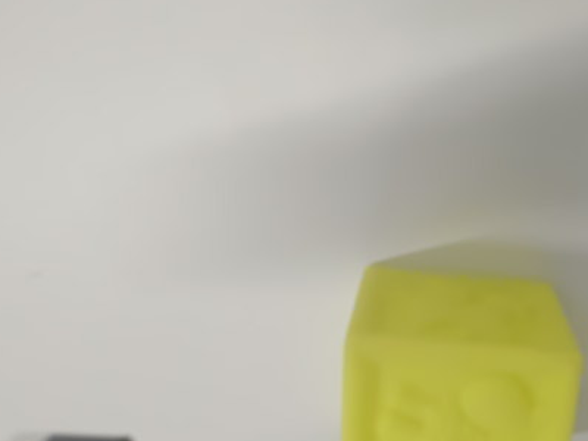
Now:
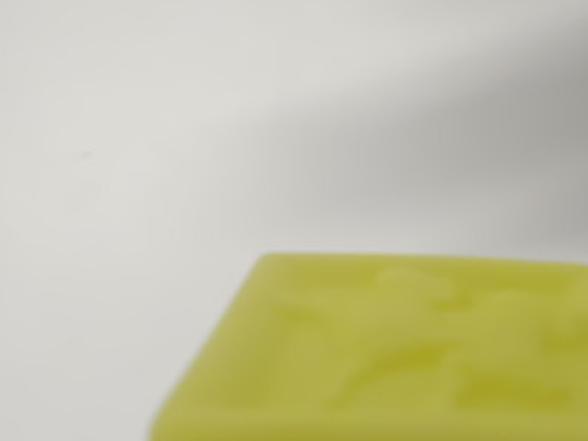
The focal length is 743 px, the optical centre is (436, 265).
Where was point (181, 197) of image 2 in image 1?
[148, 324]
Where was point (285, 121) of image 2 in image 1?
[273, 243]
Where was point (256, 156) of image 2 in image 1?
[237, 281]
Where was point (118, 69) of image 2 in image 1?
[78, 179]
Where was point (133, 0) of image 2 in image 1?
[97, 102]
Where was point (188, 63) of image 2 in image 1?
[161, 175]
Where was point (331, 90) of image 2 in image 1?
[328, 210]
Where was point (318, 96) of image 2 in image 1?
[312, 216]
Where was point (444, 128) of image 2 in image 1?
[458, 257]
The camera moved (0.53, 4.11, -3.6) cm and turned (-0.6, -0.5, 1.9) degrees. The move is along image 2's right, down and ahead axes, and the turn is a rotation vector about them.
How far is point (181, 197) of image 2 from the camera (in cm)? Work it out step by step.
In image 1: (148, 324)
Lens distortion: small
Without the rotation = (148, 324) rotated by (0.6, 0.5, -1.9) degrees = (158, 325)
Parallax in y = 325 - 197 = 128 px
Pixels from centre = 325 - 265 = 60 px
Depth = (focal length * move down - pixels from centre * move ahead) / parallax = (743 * 4.11 - 60 * (-3.6)) / 128 = (3053.73 - (-216)) / 128 = 3269.73 / 128 = 25.5 cm
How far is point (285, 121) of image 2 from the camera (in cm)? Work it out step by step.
In image 1: (273, 243)
Lens distortion: small
Without the rotation = (273, 243) rotated by (0.6, 0.5, -1.9) degrees = (279, 241)
Parallax in y = 241 - 121 = 120 px
Pixels from centre = 241 - 265 = -24 px
Depth = (focal length * move down - pixels from centre * move ahead) / parallax = (743 * 4.11 - (-24) * (-3.6)) / 120 = (3053.73 - 86.4) / 120 = 2967.33 / 120 = 24.7 cm
